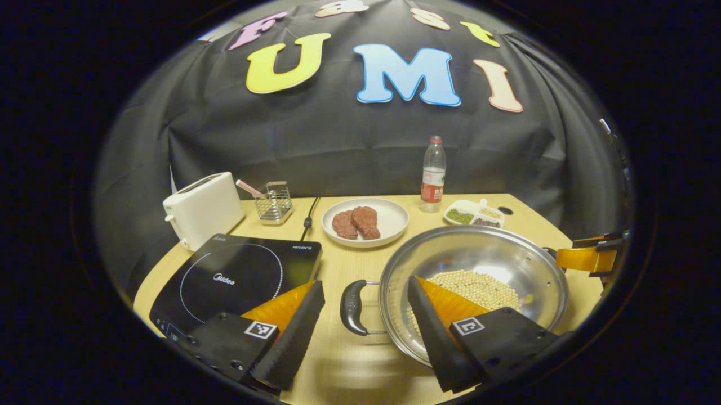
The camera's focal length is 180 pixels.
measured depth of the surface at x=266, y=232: 17.6 inches
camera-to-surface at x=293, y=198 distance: 25.6 inches
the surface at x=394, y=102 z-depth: 19.6 inches
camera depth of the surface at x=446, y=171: 22.8 inches
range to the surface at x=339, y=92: 19.1 inches
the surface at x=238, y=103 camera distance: 18.2 inches
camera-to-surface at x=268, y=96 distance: 18.5 inches
